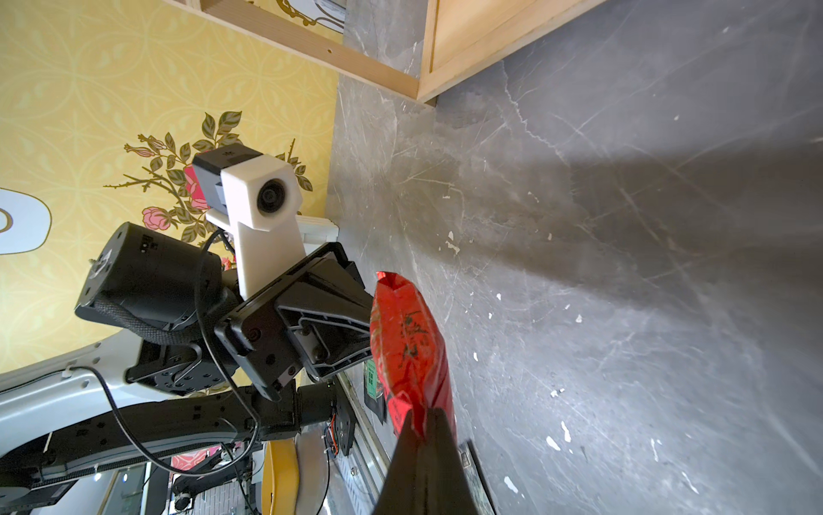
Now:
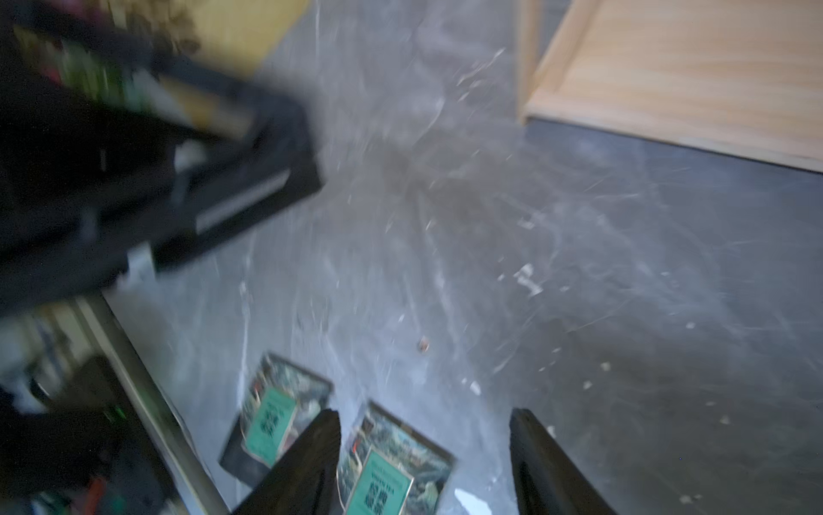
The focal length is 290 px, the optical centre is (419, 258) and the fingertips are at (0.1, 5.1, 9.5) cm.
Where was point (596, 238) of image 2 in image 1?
[484, 184]
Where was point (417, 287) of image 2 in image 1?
[407, 275]
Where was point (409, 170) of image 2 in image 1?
[391, 190]
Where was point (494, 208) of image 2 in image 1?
[429, 194]
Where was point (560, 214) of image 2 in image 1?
[462, 176]
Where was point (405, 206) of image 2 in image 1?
[394, 219]
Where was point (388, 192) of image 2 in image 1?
[386, 213]
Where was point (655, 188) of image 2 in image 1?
[516, 107]
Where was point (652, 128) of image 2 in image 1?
[482, 59]
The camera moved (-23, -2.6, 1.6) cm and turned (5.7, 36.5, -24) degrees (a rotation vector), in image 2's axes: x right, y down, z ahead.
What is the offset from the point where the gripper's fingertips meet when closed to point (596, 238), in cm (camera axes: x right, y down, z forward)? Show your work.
In image 1: (484, 184)
Lens distortion: small
Without the rotation = (484, 184) rotated by (-5.7, -36.5, 24) degrees = (317, 205)
Shift in x = 317 − 596 = -279 px
Pixels from centre = 317 − 419 = -102 px
Depth = (focal length × move right − pixels from centre × move ahead) ÷ shift = (290 × (-23) − (-102) × 1.6) ÷ (-279) = (-6670 − (-163.2)) ÷ (-279) = -6506.8 ÷ (-279) = 23.3 cm
Right of the camera = (x − centre x) × depth ÷ focal length = (596 − 419) × 23.3 ÷ 290 = 14.2 cm
Down from the camera = (y − centre y) × depth ÷ focal length = (238 − 258) × 23.3 ÷ 290 = -1.6 cm
Offset = (right, down, depth) − fingertips = (14.2, -1.6, 23.3) − (0.1, 5.1, 9.5) = (14.1, -6.7, 13.8) cm
Would closing now pinch that exact spot? no
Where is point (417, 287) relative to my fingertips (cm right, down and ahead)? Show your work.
In image 1: (407, 275)
Lens distortion: small
Without the rotation = (407, 275) rotated by (-5.7, -36.5, 24) degrees = (174, 258)
Shift in x = 174 − 417 = -243 px
Pixels from centre = 174 − 419 = -245 px
Depth = (focal length × move right − pixels from centre × move ahead) ÷ shift = (290 × (-23) − (-245) × 1.6) ÷ (-243) = (-6670 − (-392)) ÷ (-243) = -6278 ÷ (-243) = 25.8 cm
Right of the camera ≈ -0.2 cm
Down from the camera ≈ 2.4 cm
Offset = (right, down, depth) − fingertips = (-0.2, 2.4, 25.8) − (0.1, 5.1, 9.5) = (-0.3, -2.7, 16.3) cm
Would closing now pinch that exact spot? no
